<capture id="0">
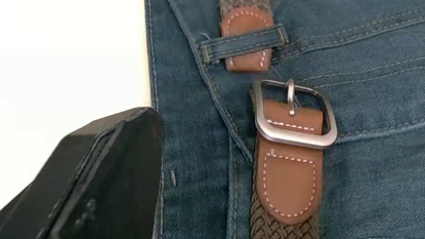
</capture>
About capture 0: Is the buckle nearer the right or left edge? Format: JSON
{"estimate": "right"}
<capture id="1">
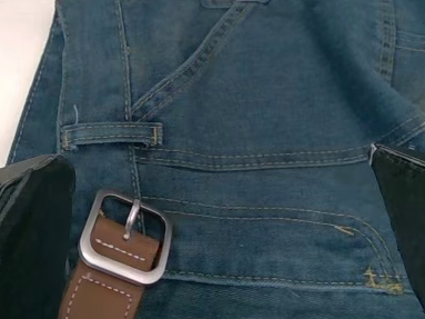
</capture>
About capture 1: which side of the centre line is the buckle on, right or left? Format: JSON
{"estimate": "left"}
